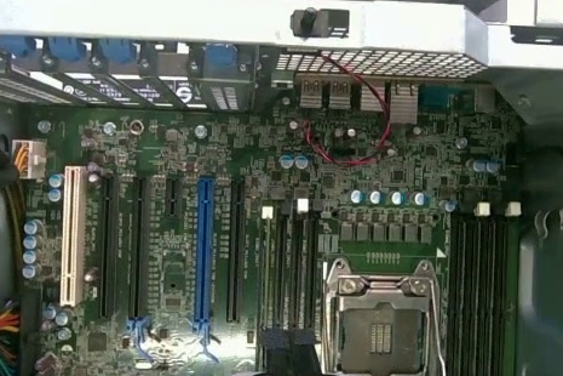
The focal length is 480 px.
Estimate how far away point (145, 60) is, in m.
0.200
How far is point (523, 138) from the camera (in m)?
0.316
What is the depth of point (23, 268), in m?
0.300
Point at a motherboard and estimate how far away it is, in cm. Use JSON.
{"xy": [188, 234], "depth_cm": 30.9}
